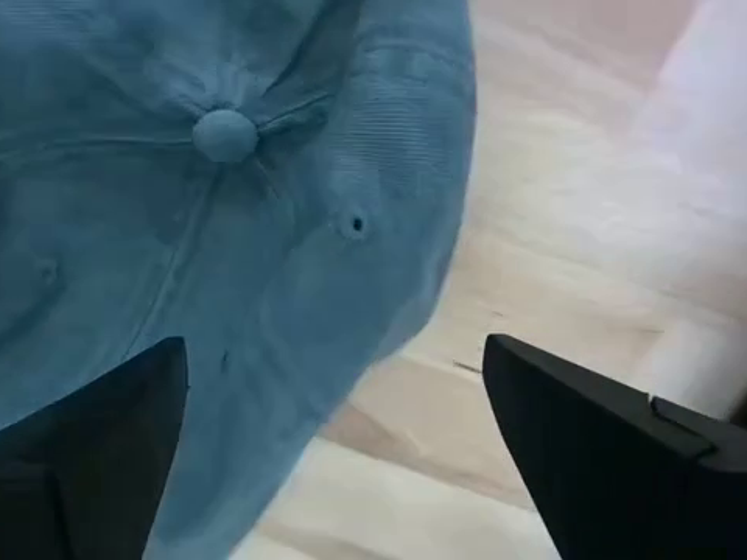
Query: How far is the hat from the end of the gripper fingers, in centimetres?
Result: 10.1
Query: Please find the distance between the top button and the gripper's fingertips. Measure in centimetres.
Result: 8.3
